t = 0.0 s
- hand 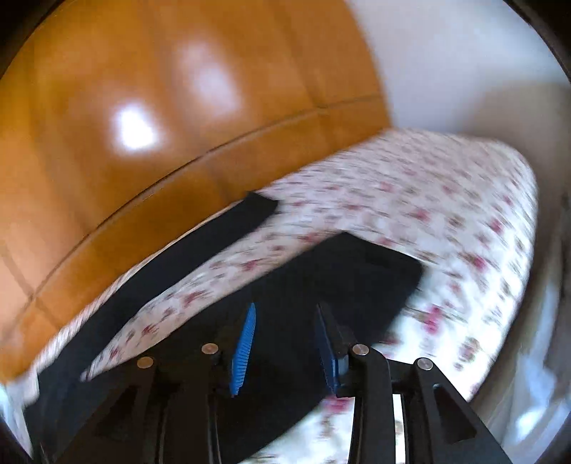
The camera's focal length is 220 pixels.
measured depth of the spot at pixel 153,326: 10.4 inches.
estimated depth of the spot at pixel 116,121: 13.7 inches.
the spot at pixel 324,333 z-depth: 3.4 inches.
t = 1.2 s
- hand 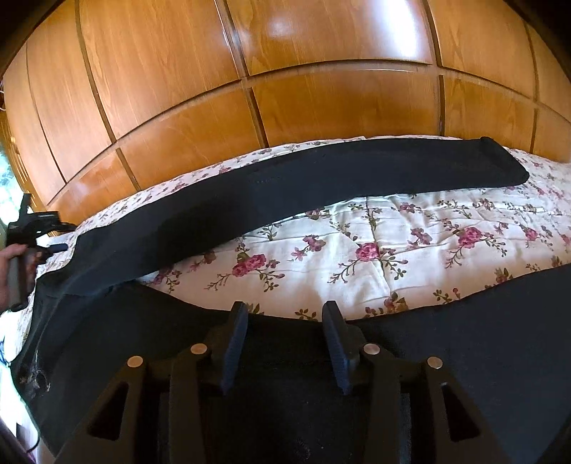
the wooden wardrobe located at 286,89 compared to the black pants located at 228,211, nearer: The black pants.
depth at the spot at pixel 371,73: 10.9 inches.
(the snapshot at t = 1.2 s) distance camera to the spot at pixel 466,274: 4.4 inches.
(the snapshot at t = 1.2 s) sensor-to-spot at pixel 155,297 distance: 6.5 inches.
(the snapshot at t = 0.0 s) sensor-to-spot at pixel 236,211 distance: 17.2 inches.
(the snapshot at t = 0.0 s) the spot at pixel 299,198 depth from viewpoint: 17.2 inches.
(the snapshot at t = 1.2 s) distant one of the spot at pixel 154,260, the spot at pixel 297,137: The spot at pixel 297,137.
